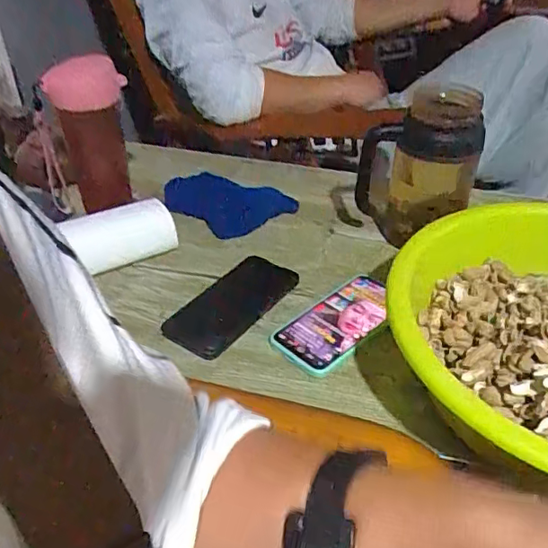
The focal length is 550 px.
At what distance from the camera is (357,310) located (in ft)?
1.969

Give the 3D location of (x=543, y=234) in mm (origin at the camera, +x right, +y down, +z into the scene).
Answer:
(282, -41, 574)

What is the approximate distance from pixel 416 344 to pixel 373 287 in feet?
0.663

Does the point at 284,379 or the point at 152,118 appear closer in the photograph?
the point at 284,379

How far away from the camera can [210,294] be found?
25.16 inches

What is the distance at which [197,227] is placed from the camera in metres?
0.743

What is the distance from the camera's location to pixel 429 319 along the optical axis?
0.524 metres

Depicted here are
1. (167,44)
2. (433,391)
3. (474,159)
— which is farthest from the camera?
(167,44)

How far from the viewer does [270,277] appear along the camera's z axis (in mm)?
657

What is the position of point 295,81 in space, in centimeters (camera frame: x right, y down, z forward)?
(3.6, -32.2, 94.5)

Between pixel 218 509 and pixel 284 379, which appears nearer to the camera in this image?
pixel 218 509

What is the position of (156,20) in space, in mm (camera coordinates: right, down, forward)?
(-193, -418, 941)

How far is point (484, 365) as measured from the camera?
463 mm

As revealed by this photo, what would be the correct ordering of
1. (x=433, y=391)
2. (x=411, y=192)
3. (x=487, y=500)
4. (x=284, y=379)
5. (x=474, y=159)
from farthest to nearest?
(x=411, y=192), (x=474, y=159), (x=284, y=379), (x=433, y=391), (x=487, y=500)

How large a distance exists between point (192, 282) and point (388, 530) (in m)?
0.447

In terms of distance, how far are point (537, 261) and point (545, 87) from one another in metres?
0.486

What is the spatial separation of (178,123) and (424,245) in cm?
59.1

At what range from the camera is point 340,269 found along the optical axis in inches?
26.10

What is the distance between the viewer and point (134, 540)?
22.1 centimetres

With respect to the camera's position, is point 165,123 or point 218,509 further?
point 165,123

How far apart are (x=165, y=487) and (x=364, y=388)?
288mm

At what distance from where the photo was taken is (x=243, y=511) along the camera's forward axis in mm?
314

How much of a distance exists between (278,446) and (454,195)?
0.559 metres
